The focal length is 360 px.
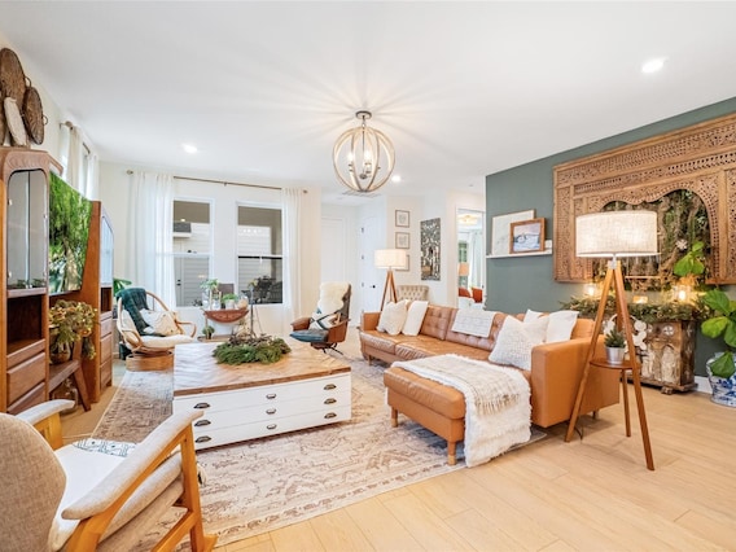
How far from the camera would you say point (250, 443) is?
249cm

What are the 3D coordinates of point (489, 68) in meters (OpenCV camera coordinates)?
(0.94, -1.61, 2.76)

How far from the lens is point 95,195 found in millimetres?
5129

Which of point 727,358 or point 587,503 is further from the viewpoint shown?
point 727,358

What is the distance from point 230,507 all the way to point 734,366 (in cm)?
394

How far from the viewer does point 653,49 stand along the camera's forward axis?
249cm

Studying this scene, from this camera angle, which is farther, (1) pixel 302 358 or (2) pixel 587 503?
(1) pixel 302 358

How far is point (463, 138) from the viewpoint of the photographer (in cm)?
422

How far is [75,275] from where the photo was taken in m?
3.18

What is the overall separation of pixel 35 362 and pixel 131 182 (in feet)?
13.9

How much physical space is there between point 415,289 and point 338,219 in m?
2.48

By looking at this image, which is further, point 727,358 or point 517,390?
point 727,358

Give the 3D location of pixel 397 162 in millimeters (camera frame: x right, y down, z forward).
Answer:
(433, -1643, 5235)

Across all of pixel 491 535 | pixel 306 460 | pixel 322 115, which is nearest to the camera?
pixel 491 535

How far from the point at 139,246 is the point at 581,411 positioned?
5.92 metres

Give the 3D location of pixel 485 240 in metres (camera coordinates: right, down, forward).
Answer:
(1.99, -0.60, 6.03)

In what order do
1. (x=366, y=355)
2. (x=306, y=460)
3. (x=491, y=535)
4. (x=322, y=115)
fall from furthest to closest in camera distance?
(x=366, y=355), (x=322, y=115), (x=306, y=460), (x=491, y=535)

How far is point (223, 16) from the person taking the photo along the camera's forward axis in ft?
7.58

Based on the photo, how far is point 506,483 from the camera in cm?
197

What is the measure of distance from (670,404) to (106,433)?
4.54m

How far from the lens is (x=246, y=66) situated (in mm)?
2859

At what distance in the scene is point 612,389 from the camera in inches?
108

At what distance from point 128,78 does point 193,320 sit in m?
3.80
